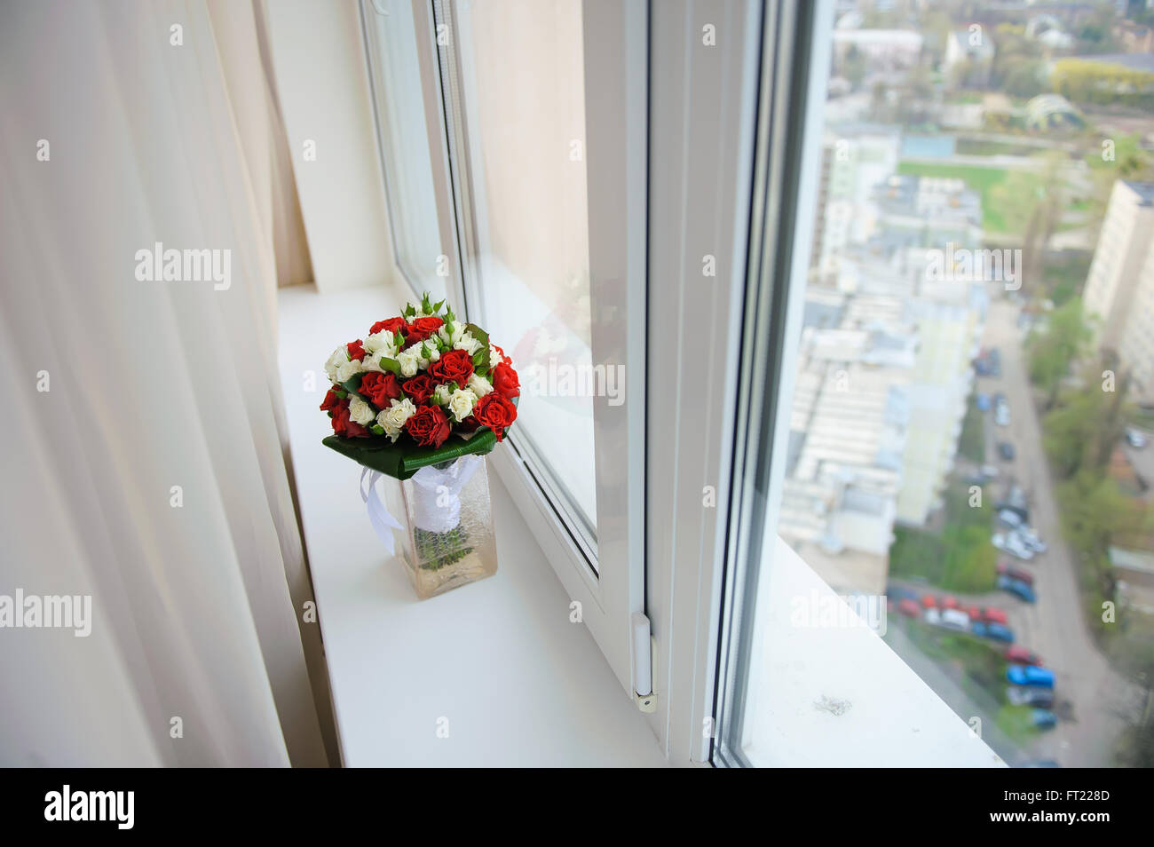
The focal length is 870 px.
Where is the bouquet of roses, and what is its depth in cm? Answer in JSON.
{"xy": [418, 390], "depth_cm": 91.5}
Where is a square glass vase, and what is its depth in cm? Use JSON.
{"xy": [446, 526], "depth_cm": 101.6}
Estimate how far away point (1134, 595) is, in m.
0.452
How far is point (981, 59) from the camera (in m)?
0.452
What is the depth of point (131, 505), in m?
0.738
